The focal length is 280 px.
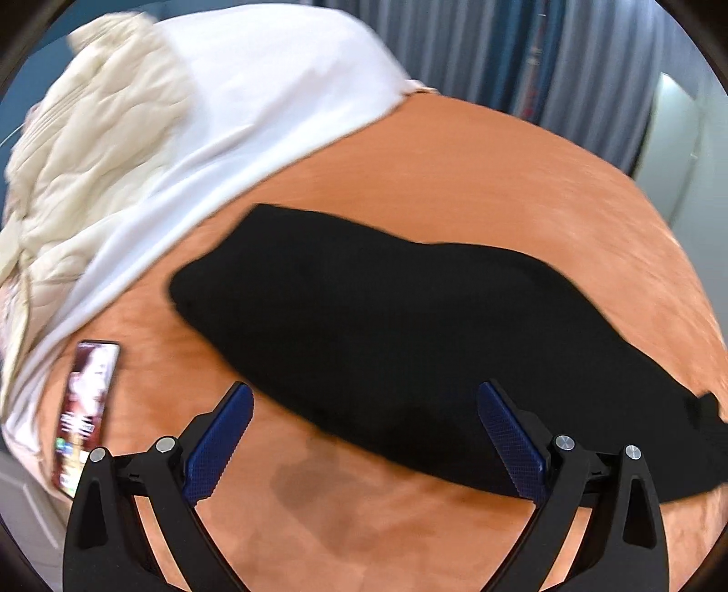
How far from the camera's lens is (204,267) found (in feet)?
0.878

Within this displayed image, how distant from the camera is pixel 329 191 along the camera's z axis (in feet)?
1.317

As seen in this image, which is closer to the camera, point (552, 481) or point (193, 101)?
point (552, 481)

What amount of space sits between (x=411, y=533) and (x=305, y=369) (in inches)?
5.52

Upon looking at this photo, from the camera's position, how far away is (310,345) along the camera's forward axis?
0.215 metres

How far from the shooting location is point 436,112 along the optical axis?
83.5cm

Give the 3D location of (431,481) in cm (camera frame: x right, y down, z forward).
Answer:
(4.6, 11.7, 15.6)

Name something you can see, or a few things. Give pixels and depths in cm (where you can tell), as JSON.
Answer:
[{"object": "orange blanket", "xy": [501, 173], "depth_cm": 49.3}, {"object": "white sheet", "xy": [255, 114], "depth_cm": 40.6}, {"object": "phone", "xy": [87, 410]}, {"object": "cream quilted jacket", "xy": [82, 150]}]

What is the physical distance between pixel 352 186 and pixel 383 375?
31.9cm

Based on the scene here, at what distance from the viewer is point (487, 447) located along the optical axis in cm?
16.0

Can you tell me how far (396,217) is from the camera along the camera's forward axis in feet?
1.168

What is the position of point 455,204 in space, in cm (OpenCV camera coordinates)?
(13.8, -14.8, 38.7)

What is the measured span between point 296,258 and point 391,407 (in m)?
0.163

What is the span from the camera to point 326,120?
21.19 inches

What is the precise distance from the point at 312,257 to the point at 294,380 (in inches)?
4.75

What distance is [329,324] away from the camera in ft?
0.735

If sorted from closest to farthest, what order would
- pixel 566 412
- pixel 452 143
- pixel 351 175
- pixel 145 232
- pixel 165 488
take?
pixel 165 488 < pixel 566 412 < pixel 145 232 < pixel 351 175 < pixel 452 143

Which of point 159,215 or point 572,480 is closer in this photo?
point 572,480
